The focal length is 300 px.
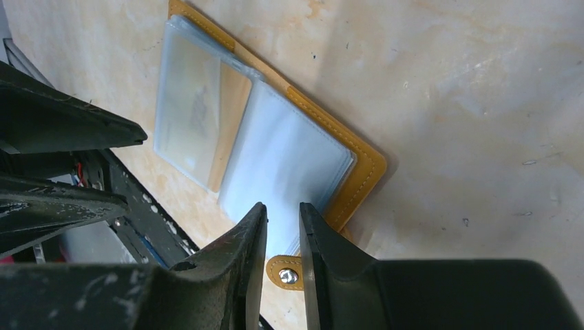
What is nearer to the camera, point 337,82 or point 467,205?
point 467,205

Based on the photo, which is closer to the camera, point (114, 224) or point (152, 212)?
point (152, 212)

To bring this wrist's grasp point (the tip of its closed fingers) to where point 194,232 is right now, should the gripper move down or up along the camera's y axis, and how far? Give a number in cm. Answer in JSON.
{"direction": "down", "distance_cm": 3.5}

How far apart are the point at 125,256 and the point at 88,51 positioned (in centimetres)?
25.5

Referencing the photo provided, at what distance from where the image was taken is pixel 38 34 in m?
0.388

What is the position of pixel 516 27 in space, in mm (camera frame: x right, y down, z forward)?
(65, -41, 86)

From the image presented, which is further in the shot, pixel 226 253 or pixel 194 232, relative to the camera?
pixel 194 232

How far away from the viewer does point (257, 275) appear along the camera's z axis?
116 millimetres

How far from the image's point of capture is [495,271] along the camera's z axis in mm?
33

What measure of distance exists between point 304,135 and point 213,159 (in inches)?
3.00

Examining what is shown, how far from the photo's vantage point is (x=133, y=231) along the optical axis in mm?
339

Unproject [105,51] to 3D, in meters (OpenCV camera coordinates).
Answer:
(-0.171, -0.106, 0.270)

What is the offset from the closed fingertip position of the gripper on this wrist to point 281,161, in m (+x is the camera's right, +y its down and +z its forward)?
(-0.002, -0.023, 0.004)

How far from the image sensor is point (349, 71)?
0.402 feet

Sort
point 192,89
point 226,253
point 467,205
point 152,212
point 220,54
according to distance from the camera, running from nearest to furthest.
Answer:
1. point 226,253
2. point 467,205
3. point 220,54
4. point 192,89
5. point 152,212

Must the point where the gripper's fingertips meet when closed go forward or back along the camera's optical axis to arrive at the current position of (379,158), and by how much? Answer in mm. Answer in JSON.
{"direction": "back", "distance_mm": 28}

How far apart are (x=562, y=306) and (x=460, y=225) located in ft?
0.287

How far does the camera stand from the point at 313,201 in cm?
14.6

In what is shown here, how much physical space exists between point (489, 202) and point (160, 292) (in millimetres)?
107

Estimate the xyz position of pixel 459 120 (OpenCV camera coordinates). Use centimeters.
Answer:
(5.7, -1.6, 10.2)

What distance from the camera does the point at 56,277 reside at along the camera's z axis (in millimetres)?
32

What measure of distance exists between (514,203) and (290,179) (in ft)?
0.303

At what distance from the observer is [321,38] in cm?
12.6

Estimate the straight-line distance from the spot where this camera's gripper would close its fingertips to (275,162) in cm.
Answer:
2.4

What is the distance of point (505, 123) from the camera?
9.3cm

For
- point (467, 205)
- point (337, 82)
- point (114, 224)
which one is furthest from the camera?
point (114, 224)

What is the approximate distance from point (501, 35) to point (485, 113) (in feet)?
0.076
